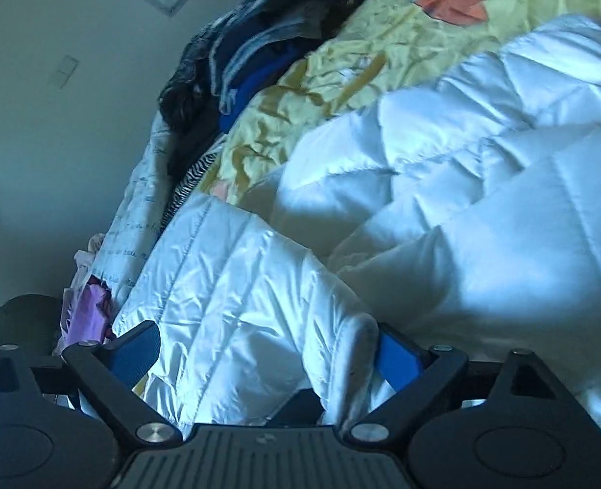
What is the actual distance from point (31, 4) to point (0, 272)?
1661 millimetres

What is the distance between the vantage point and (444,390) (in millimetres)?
74

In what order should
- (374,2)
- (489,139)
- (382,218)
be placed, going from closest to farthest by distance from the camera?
(489,139), (382,218), (374,2)

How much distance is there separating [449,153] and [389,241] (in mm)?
51

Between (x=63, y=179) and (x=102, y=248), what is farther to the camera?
(x=63, y=179)

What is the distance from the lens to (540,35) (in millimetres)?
137

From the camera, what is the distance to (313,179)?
232 mm

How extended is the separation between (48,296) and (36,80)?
130.1cm

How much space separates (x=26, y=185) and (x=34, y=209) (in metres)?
0.151

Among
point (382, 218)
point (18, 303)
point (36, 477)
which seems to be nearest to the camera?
point (36, 477)

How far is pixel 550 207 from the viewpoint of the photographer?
103mm

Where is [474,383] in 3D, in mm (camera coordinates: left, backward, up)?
(-46, -83, -36)

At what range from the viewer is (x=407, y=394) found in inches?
2.81

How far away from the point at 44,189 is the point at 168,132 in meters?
1.403

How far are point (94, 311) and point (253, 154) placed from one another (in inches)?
23.51

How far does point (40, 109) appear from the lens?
5.044ft

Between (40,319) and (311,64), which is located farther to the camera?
(40,319)

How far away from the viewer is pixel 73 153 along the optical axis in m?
1.703

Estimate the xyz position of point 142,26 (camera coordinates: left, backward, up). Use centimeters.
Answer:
(83.2, -159.4, 119.5)

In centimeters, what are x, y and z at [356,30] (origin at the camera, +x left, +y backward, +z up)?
(-8.1, -42.3, 28.3)

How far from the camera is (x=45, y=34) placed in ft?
4.527

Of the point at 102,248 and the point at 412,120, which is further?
the point at 102,248

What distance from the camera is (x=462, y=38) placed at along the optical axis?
9.81 inches
